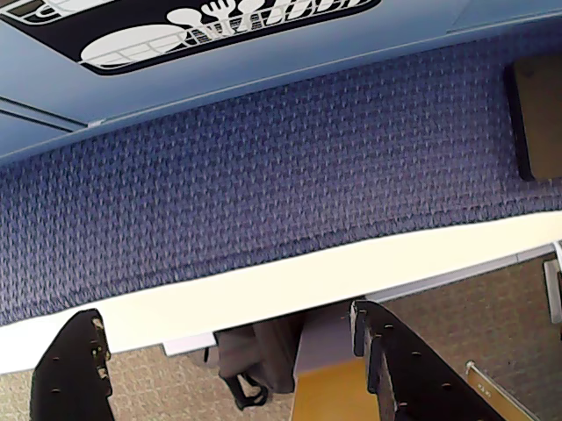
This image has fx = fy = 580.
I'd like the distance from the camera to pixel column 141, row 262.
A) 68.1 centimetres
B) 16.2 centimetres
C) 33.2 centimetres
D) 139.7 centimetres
C) 33.2 centimetres
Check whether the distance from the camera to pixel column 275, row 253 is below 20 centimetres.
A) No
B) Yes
A) No
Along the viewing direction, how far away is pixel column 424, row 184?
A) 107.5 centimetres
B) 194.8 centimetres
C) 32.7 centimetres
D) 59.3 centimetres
C) 32.7 centimetres
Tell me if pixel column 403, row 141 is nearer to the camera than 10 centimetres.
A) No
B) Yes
A) No
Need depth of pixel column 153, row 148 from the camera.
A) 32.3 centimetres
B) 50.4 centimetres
A) 32.3 centimetres
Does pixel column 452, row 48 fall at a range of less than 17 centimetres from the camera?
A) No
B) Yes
A) No
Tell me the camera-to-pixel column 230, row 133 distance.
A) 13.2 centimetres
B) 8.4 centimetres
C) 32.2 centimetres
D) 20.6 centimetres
C) 32.2 centimetres
